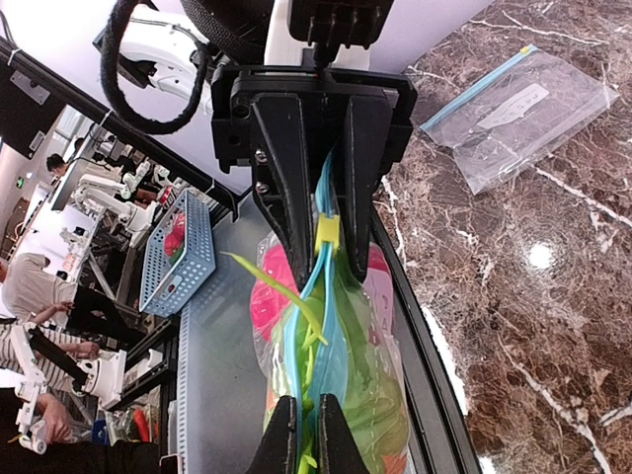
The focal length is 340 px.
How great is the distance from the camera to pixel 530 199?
0.982 feet

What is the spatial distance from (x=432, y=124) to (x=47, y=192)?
459.0cm

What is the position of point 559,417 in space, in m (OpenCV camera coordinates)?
(0.204, 0.145, 0.193)

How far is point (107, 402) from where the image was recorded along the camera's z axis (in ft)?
2.40

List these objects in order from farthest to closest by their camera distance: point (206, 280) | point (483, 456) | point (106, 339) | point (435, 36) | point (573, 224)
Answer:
point (106, 339)
point (206, 280)
point (435, 36)
point (573, 224)
point (483, 456)

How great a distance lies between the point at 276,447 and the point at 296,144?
10.4cm

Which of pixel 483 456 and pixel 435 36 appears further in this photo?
pixel 435 36

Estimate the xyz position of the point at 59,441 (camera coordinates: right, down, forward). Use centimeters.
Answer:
(-68.7, 56.8, 64.7)

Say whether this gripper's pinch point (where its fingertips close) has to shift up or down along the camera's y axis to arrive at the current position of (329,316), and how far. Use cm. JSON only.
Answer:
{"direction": "up", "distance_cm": 2.7}

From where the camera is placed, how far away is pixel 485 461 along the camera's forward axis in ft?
0.71

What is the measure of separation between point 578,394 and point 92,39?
2.773 feet

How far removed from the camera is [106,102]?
1.858ft

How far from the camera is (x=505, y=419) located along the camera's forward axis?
226 mm

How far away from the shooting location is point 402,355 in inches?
12.93

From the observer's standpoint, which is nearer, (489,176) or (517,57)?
(489,176)

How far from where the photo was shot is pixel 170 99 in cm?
59.0

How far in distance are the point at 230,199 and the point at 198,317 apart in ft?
0.90

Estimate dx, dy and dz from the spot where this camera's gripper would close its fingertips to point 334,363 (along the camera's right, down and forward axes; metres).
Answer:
(0.008, -0.013, 0.007)

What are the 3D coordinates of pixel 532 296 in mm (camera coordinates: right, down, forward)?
(207, 54, 260)

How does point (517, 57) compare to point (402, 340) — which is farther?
point (517, 57)

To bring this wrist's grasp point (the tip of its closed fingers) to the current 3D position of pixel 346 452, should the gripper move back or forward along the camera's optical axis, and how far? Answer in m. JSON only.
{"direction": "back", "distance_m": 0.030}

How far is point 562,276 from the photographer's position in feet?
0.81

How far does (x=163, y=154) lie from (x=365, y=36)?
0.63m

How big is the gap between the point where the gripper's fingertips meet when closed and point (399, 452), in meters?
0.04

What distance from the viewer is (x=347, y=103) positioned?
5.51 inches

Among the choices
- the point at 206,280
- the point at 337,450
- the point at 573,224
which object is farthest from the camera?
the point at 206,280

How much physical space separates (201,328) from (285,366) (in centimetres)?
58.5
